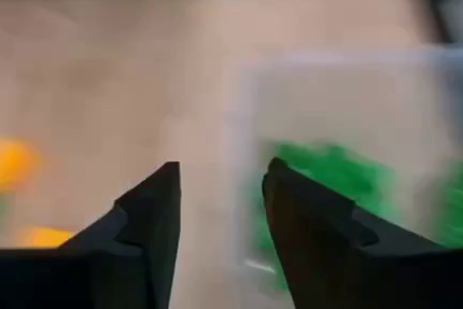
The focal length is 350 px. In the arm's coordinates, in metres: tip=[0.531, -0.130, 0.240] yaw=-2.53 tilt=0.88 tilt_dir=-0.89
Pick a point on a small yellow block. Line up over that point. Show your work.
Small yellow block: at (10, 157)
Spot straight below the gripper: (222, 267)
Error right in the picture ≈ -0.218 m
Error up in the picture ≈ 0.105 m
Picture right, in the arm's axes = (cos(yaw), sin(yaw)) = (cos(-2.53), sin(-2.53)) = (-0.819, -0.574)
Picture up, in the arm's axes = (-sin(yaw), cos(yaw)) = (0.574, -0.819)
Move = error right × picture right + error up × picture up = -0.218 × (-0.819, -0.574) + 0.105 × (0.574, -0.819) = (0.239, 0.039) m
Goal = tip + move = (0.531, -0.130) + (0.239, 0.039) = (0.770, -0.091) m
Distance to move = √(0.239² + 0.039²) = 0.242 m
Lined up before the move (within 0.02 m)? 0.242 ≥ 0.02, so no
